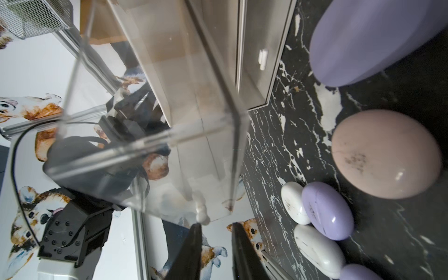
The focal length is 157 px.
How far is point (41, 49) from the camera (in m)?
0.497
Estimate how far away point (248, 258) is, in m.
0.065
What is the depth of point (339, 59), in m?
0.087
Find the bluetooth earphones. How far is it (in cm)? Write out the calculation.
Pixel: (385, 155)
Edge pixels: (384, 198), (388, 110)
Size in pixels = √((388 − 384)² + (198 − 110)²) = 88 px
Actual size ≈ 4.6 cm
Distance = focal length × actual size / size in pixels = 157 × 4.6 / 88 = 8.2 cm
